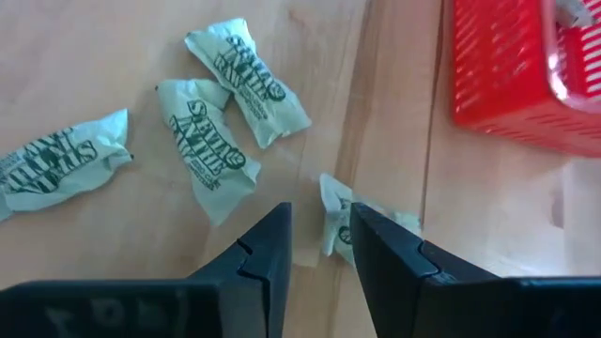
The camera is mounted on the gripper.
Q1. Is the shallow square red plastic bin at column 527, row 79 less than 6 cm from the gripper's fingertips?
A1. no

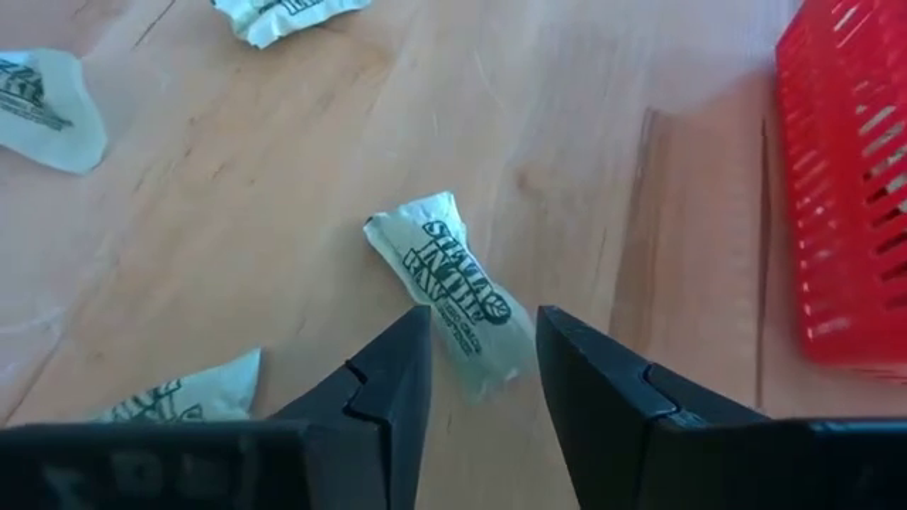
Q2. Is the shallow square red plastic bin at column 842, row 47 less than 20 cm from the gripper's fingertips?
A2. yes

